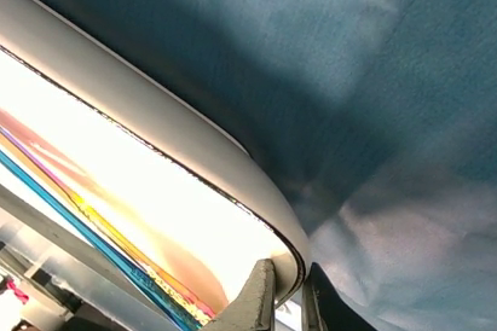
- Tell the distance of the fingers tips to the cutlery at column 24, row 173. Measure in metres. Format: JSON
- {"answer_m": 0.143}
